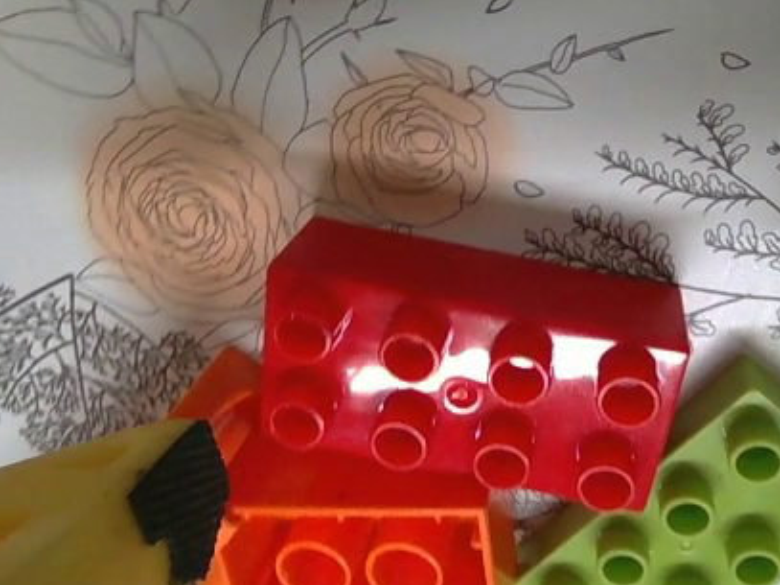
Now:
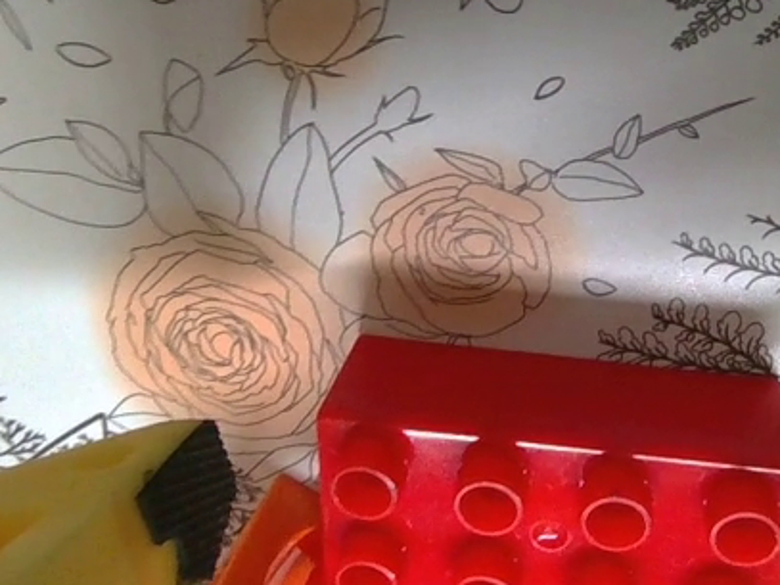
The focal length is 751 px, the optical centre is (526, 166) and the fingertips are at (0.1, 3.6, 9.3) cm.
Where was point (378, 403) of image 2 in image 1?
[323, 263]
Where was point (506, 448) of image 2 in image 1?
[430, 312]
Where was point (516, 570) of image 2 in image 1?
[429, 421]
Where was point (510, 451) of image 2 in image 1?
[434, 315]
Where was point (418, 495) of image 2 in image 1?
[349, 347]
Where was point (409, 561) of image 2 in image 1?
[336, 407]
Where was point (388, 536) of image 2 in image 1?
[319, 383]
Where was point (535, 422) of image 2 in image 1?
[458, 294]
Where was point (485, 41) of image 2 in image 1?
out of view
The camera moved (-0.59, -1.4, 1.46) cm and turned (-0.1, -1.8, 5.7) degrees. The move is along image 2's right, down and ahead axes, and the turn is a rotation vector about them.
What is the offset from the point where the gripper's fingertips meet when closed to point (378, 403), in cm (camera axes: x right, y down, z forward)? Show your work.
In image 1: (323, 263)
Lens distortion: small
Without the rotation = (323, 263) rotated by (0.1, 1.8, -5.7) degrees = (359, 279)
Parallax in y = 279 - 403 = -124 px
Pixels from centre = 279 - 166 = 113 px
Depth = (focal length * move down - pixels from centre * move ahead) / parallax = (751 * (-1.4) - 113 * 1.46) / (-124) = (-1051.4 - 164.98) / (-124) = -1216.38 / (-124) = 9.8 cm
Right of the camera = (x - centre x) * depth / focal length = (378 - 526) * 9.8 / 751 = -1.9 cm
Down from the camera = (y - centre y) * depth / focal length = (403 - 166) * 9.8 / 751 = 3.1 cm
Offset = (right, down, depth) - fingertips = (-1.9, 3.1, 9.8) - (0.1, 3.6, 9.3) = (-2.0, -0.5, 0.5) cm
If I closed now, would that point be between the fingertips? maybe
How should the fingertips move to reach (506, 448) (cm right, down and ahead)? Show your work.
In image 1: (430, 312)
Lens distortion: small
Without the rotation = (430, 312) rotated by (0.1, 1.8, -5.7) degrees = (469, 318)
Parallax in y = 318 - 448 = -130 px
Pixels from centre = 318 - 166 = 152 px
Depth = (focal length * move down - pixels from centre * move ahead) / parallax = (751 * (-1.4) - 152 * 1.46) / (-130) = (-1051.4 - 221.92) / (-130) = -1273.32 / (-130) = 9.8 cm
Right of the camera = (x - centre x) * depth / focal length = (506 - 526) * 9.8 / 751 = -0.3 cm
Down from the camera = (y - centre y) * depth / focal length = (448 - 166) * 9.8 / 751 = 3.7 cm
Offset = (right, down, depth) - fingertips = (-0.3, 3.7, 9.8) - (0.1, 3.6, 9.3) = (-0.4, 0.1, 0.5) cm
If I closed now, would that point be between the fingertips? yes
